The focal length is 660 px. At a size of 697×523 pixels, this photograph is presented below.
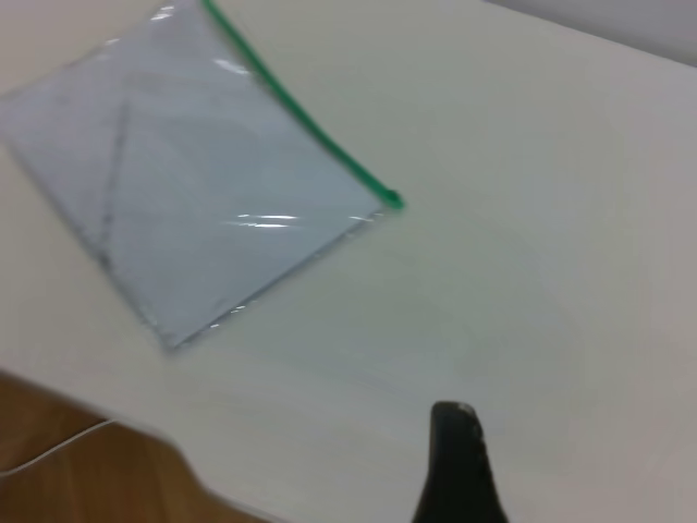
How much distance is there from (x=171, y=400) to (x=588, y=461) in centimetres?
30.2

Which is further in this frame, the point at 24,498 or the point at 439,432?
the point at 24,498

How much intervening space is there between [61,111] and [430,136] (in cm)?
33.9

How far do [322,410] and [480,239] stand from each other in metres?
0.21

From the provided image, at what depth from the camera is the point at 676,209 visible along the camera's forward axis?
1.992ft

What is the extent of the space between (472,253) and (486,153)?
11.5cm

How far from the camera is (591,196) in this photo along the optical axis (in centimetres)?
60.7

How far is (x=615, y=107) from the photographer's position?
2.195 feet

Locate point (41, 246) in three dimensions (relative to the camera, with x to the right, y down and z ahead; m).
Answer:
(-0.240, -0.016, 0.533)

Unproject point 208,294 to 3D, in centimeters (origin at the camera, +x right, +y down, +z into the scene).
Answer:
(-10.5, 2.2, 52.2)

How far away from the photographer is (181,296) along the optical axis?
1.704 ft

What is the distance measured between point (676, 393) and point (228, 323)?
1.144 feet

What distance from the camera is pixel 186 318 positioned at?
1.672 feet

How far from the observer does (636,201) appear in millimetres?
609

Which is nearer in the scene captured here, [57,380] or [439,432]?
[439,432]

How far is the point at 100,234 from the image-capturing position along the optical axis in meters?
0.54

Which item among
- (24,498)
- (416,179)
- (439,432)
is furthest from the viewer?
(24,498)

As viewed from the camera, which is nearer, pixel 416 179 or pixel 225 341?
pixel 225 341

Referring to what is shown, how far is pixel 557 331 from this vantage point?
1.744ft

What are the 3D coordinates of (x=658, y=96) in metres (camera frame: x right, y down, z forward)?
(0.322, -0.175, 0.683)

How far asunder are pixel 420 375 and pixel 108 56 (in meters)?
0.43

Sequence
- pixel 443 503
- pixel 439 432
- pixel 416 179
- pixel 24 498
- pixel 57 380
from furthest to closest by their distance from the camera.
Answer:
1. pixel 24 498
2. pixel 416 179
3. pixel 57 380
4. pixel 439 432
5. pixel 443 503

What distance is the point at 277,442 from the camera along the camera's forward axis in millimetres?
467
